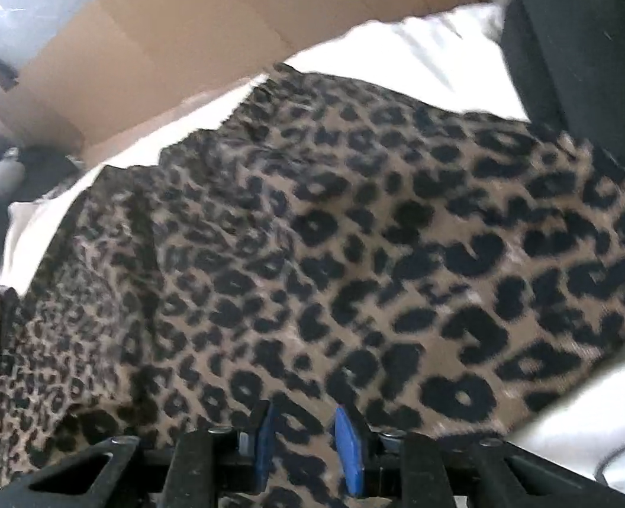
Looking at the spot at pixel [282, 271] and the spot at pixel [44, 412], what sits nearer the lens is the spot at pixel [282, 271].
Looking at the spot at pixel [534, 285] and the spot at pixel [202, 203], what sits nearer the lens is the spot at pixel [534, 285].
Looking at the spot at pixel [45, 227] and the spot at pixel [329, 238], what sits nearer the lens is the spot at pixel [329, 238].
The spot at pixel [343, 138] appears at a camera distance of 305 mm.
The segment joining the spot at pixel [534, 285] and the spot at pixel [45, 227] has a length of 648 mm.
